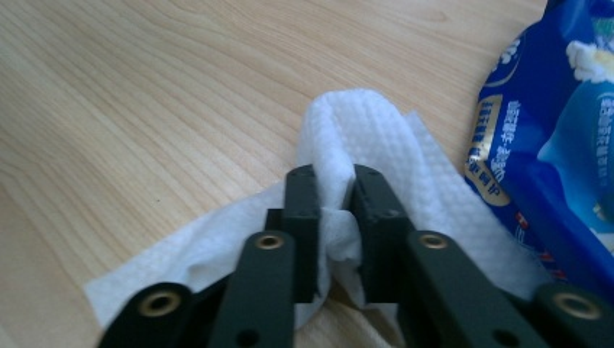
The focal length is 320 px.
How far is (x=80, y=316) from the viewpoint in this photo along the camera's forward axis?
9.6cm

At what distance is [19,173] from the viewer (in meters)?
0.12

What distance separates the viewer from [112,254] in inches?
4.19

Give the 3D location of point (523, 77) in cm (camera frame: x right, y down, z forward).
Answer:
(8.7, -3.9, 12.5)

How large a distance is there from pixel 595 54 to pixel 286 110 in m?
0.11

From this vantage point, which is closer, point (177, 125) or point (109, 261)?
point (109, 261)

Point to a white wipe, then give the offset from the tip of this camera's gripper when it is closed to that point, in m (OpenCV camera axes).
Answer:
(362,131), offset (0.010, -0.021, -0.007)

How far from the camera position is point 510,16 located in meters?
0.18

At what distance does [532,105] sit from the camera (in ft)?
0.40

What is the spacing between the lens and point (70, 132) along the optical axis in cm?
13.3

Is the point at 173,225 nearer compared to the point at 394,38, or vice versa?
the point at 173,225

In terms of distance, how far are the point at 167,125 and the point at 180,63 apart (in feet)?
0.13

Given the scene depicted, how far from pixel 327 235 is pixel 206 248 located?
0.113 ft

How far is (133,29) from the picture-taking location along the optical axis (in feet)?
0.56

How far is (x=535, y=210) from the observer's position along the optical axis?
9.0 cm

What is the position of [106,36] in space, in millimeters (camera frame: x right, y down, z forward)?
(-107, -73, 167)

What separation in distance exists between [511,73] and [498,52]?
44 millimetres

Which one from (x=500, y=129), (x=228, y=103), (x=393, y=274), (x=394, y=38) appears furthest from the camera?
(x=394, y=38)
